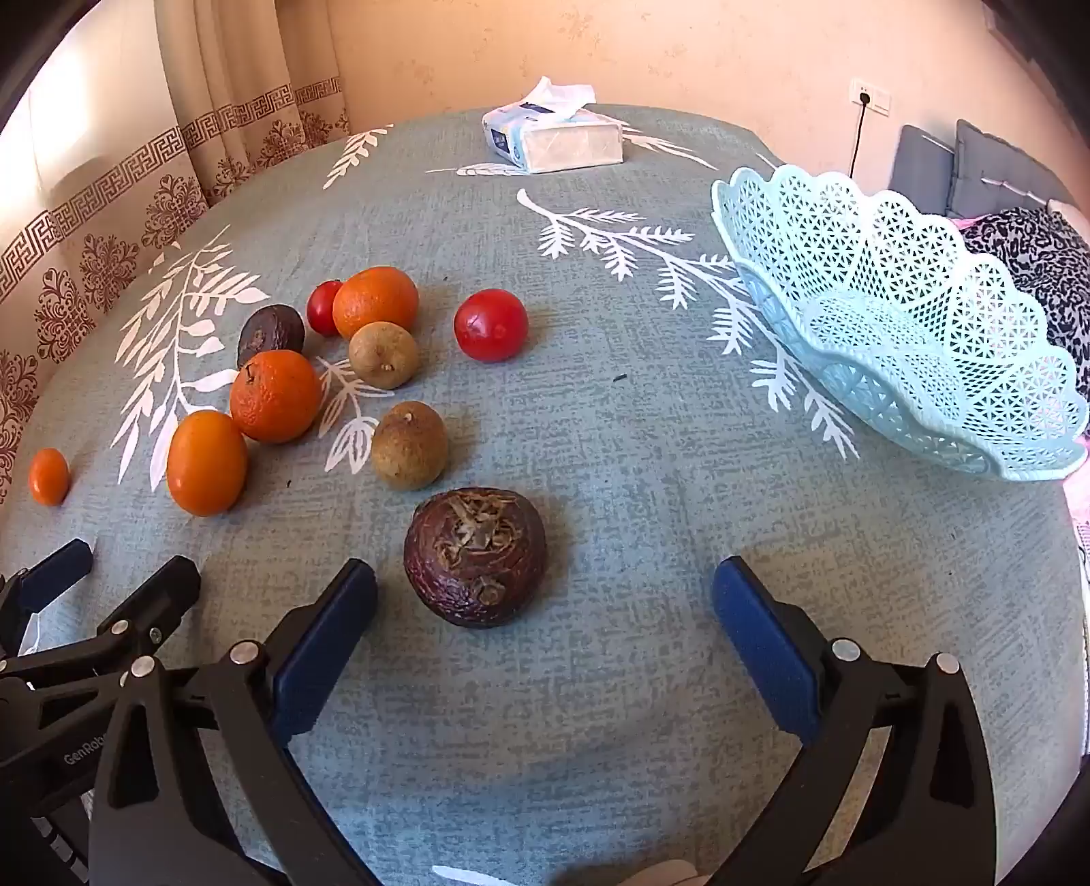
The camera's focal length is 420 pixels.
A string stretched from the orange located at (278, 389) to the tissue box located at (520, 130) would measure 27.4cm.
The camera sees the wrinkled dark fruit located at (475, 542) at a depth of 9.7cm.
Measured from the camera, the closer of the tissue box located at (520, 130) and the orange located at (278, 389) is the orange.
The physical width of the wrinkled dark fruit located at (475, 542) comes out to 3.6cm.
